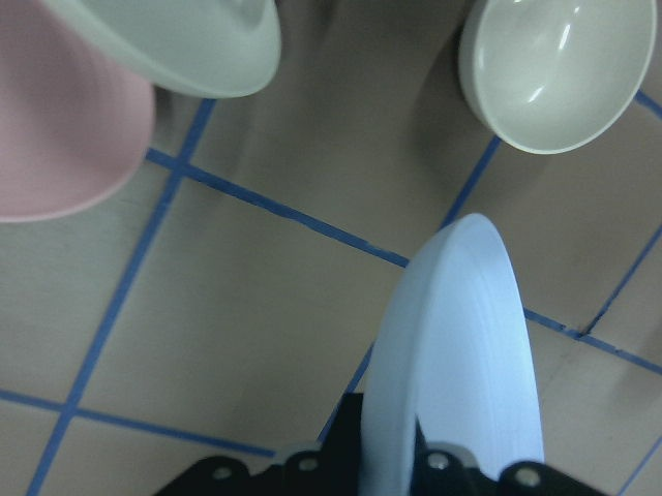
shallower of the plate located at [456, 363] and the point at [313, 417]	plate located at [456, 363]
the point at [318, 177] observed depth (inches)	15.8
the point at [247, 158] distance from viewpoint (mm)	382
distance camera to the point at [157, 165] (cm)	36.6
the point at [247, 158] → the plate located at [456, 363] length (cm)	22.8
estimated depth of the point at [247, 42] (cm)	29.7
